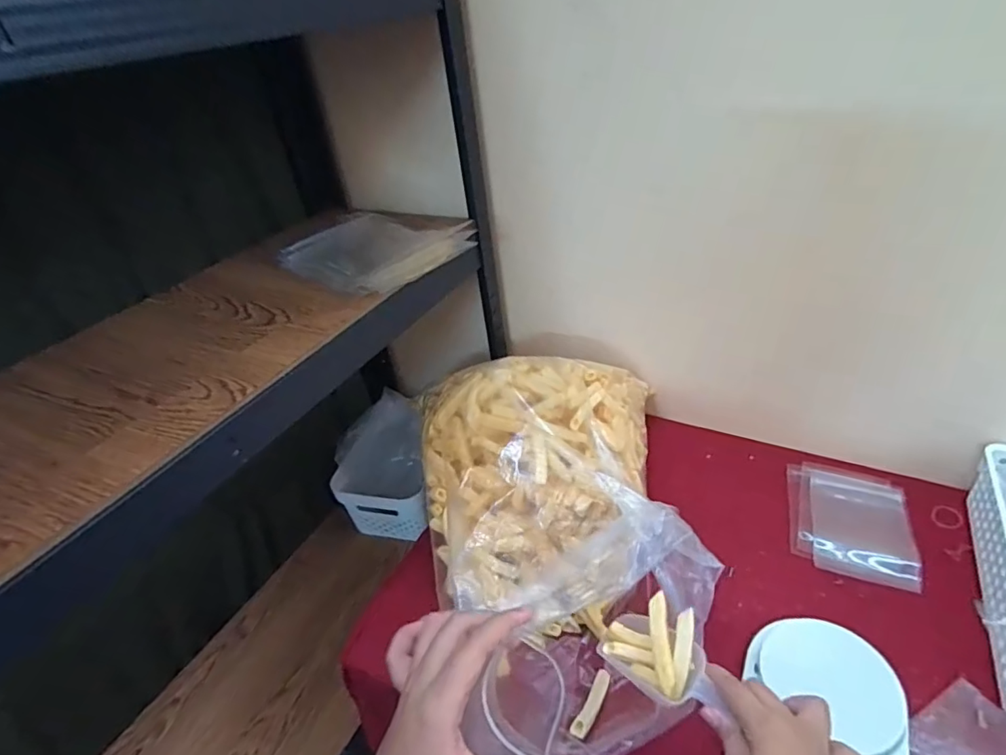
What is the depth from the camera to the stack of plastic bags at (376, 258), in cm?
67.3
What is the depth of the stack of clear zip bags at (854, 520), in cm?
64.2
